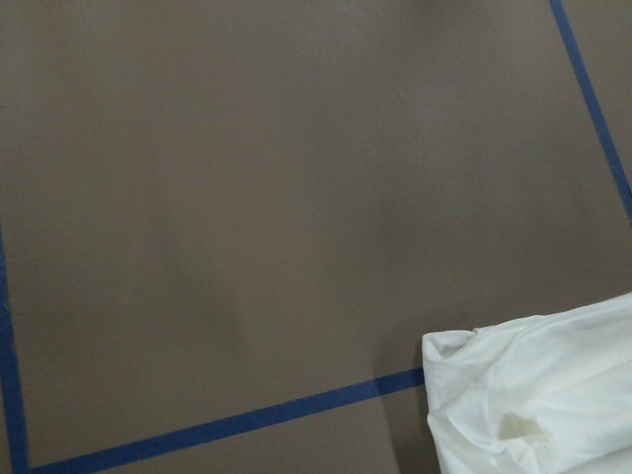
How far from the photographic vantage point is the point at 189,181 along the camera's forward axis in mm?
280

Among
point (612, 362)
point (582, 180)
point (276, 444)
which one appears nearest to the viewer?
point (276, 444)

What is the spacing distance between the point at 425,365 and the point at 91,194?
0.722ft

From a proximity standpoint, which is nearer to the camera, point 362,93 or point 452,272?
point 452,272

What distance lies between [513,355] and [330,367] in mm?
111

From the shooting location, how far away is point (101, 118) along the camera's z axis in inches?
11.07

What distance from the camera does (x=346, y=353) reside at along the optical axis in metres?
0.27

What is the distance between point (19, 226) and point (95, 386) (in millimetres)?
102

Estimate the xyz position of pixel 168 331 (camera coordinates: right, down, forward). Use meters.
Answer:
(-0.084, 0.052, 0.262)

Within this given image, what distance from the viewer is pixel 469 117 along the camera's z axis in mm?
312

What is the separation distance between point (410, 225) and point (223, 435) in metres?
0.17

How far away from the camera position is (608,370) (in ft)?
0.92

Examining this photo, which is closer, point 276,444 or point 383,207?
point 276,444

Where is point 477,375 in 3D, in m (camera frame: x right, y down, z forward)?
(0.094, 0.080, 0.269)

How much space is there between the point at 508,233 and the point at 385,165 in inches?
3.54

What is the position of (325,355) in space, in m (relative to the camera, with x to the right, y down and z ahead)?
(0.005, 0.067, 0.267)

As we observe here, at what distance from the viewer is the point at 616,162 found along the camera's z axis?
319 millimetres

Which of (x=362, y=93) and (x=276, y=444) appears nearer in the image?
(x=276, y=444)

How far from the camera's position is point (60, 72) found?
28.4 centimetres

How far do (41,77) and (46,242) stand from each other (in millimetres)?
104

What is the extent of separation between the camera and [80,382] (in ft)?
0.82

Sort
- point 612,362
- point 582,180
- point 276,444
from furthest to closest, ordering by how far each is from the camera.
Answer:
point 582,180, point 612,362, point 276,444

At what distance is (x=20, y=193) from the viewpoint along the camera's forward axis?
0.27 m
